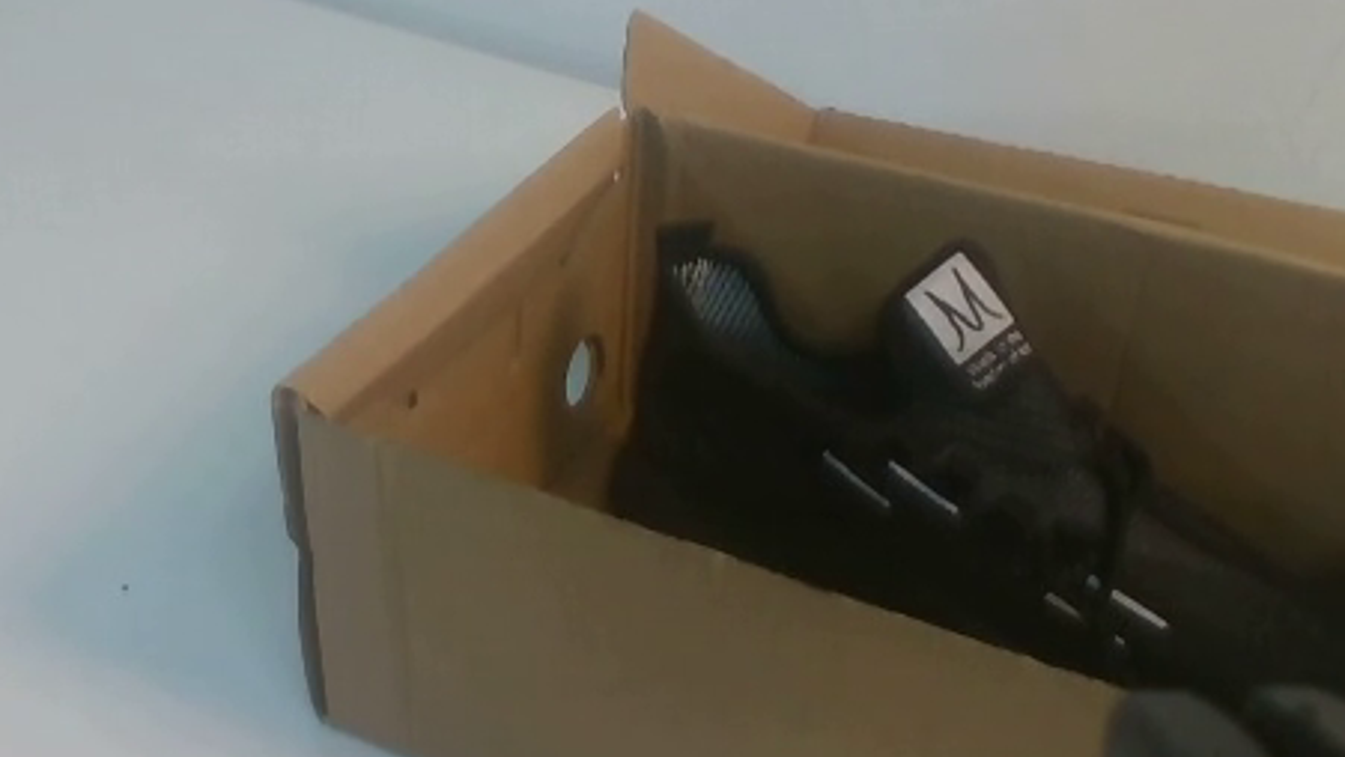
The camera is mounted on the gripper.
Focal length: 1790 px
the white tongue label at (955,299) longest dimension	3.7 cm
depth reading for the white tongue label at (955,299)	55.4 cm
